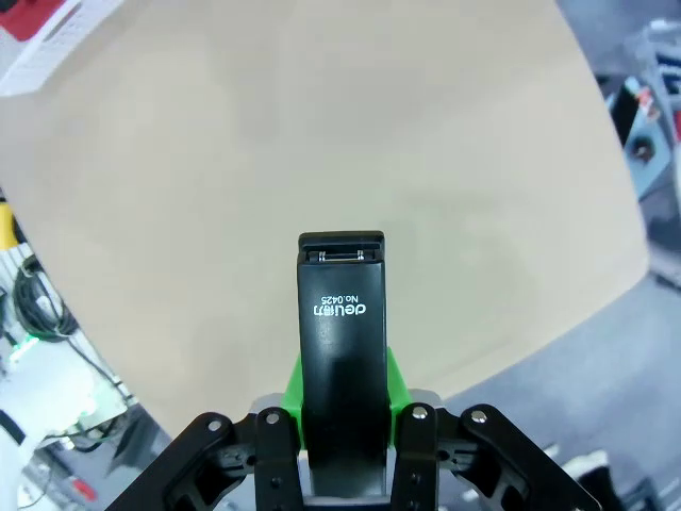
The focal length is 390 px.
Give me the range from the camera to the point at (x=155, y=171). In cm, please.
around 32.0 centimetres

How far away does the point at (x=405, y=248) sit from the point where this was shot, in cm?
around 33.9 centimetres

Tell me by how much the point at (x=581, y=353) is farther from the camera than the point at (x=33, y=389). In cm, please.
around 95.5 centimetres

